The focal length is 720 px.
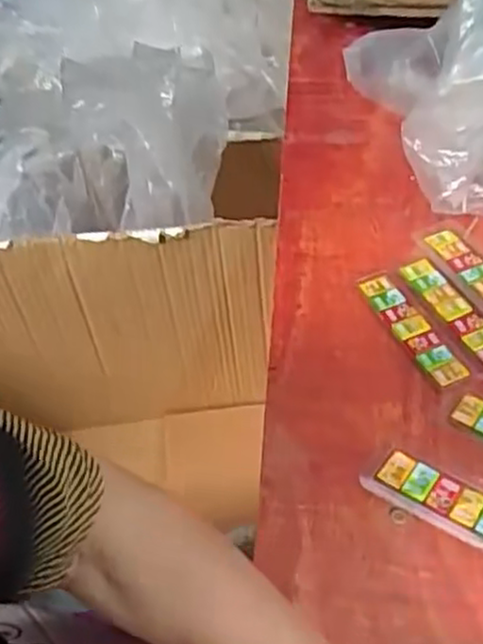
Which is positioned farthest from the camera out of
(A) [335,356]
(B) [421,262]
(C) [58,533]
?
(B) [421,262]

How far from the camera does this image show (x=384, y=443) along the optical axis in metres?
0.481

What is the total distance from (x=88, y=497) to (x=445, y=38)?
1.815ft

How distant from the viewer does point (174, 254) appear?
0.784 m

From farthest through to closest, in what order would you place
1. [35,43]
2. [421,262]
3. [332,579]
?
[35,43] > [421,262] > [332,579]

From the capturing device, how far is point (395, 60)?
0.754 metres

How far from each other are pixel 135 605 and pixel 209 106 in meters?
0.861

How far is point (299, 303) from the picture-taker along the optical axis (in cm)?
57.9

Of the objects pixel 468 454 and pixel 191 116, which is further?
pixel 191 116

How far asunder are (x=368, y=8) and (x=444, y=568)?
669 millimetres

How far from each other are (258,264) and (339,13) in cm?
31.9

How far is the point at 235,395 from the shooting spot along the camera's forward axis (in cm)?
94.7

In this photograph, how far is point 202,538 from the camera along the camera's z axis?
0.341 meters

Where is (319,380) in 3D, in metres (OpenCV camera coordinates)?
(0.055, 0.041, 0.502)

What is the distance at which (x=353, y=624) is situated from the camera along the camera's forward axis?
15.74 inches

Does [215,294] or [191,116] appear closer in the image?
[215,294]

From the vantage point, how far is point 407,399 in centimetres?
50.0

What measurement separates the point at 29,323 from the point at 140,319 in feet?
0.409

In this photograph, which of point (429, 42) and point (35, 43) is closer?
point (429, 42)

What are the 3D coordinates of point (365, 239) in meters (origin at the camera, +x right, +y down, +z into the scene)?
(0.107, -0.070, 0.625)

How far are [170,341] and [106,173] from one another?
380 millimetres

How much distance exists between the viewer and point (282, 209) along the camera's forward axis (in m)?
0.677

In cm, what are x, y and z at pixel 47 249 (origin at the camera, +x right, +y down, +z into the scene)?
(-19.3, -7.1, 75.8)
